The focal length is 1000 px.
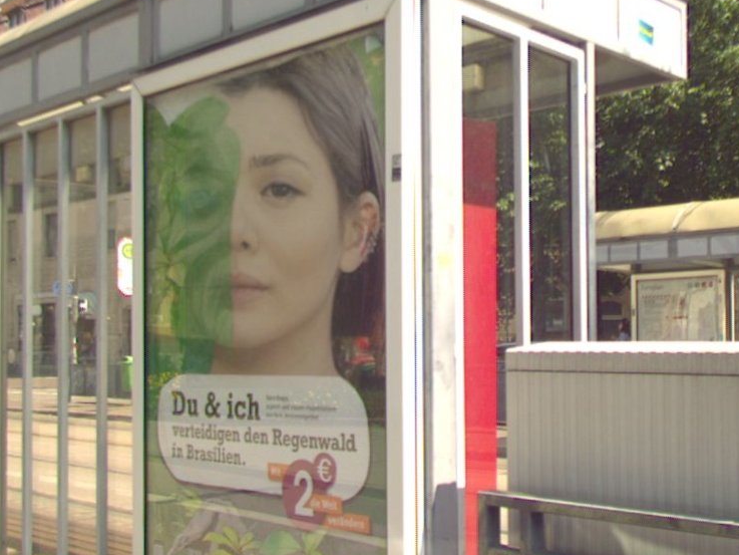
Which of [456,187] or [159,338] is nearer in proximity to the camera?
[456,187]

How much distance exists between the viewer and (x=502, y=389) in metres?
2.75

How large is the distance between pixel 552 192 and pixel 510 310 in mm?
404

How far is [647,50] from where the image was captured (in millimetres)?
3346

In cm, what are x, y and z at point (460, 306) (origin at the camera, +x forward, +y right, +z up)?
(256, 24, -7)

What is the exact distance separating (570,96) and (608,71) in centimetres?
23

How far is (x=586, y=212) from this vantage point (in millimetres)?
2934

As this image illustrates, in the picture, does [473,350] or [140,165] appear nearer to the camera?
[473,350]

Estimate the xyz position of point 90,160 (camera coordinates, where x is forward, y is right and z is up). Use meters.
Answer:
(3.96, -1.07, 0.44)

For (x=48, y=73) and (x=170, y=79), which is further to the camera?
(x=48, y=73)

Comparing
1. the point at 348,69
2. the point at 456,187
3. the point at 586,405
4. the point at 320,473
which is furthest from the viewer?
the point at 320,473

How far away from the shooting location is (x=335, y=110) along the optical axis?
2.75 meters

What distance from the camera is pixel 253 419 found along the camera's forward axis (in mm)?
17223

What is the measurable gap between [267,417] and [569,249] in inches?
607

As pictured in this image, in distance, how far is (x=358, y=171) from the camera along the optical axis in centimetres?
268

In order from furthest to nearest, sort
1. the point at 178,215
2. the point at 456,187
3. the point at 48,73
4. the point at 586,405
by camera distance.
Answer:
the point at 48,73
the point at 178,215
the point at 586,405
the point at 456,187

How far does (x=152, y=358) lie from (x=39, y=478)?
337 inches

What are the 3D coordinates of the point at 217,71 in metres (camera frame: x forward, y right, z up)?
(3.18, -0.47, 0.62)

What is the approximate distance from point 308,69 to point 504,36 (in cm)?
56

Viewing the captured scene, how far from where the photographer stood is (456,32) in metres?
2.60

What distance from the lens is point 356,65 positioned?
275 cm

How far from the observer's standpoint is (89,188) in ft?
12.1

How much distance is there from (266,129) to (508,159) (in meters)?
0.72
